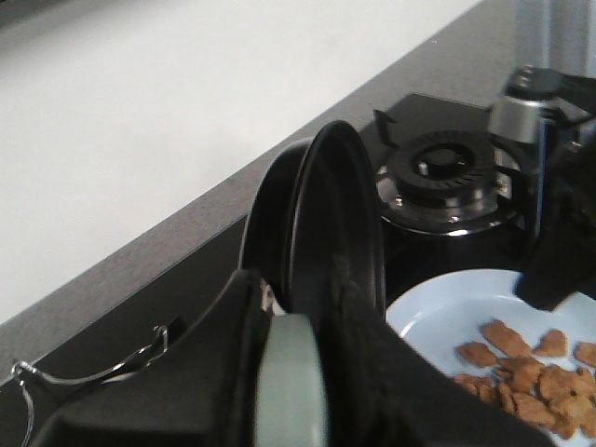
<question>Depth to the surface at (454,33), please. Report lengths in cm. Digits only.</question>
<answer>86.5</answer>
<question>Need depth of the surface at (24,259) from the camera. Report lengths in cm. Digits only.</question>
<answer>54.0</answer>
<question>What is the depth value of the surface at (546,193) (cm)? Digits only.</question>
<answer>29.6</answer>
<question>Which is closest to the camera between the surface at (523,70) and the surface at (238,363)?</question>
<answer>surface at (238,363)</answer>
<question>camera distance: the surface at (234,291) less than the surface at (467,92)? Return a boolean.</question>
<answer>true</answer>
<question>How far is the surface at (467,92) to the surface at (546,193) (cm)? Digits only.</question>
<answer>43.4</answer>
